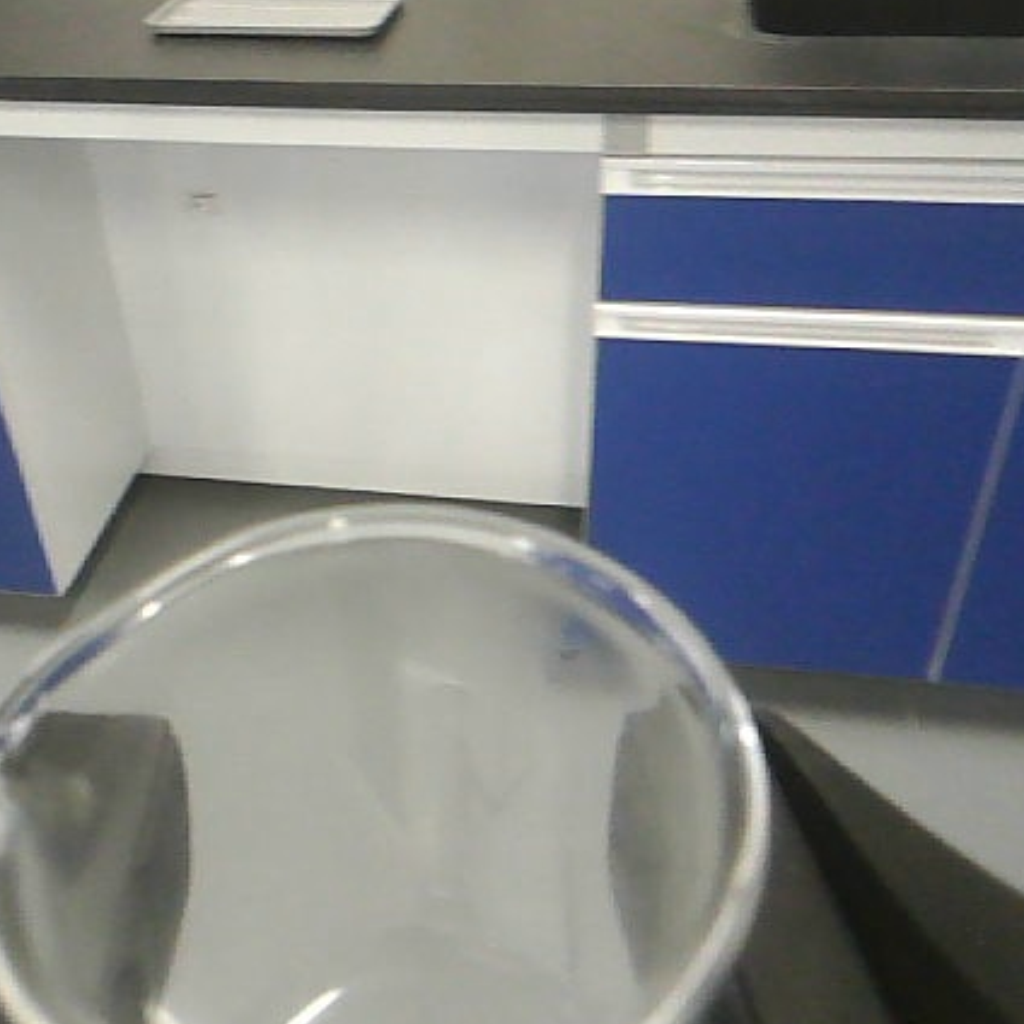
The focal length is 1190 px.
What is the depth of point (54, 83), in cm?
109.5
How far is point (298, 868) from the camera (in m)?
0.12
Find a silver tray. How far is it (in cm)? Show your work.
Location: (204, 8)
Edge pixels: (158, 8), (392, 12)
Apparent span = sqrt((392 - 158)^2 + (12 - 8)^2) = 234 px
Actual span ≈ 24.6 cm
Distance = focal length * actual span / apparent span = 1190 * 24.6 / 234 = 125.1 cm
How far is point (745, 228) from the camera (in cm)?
107.9
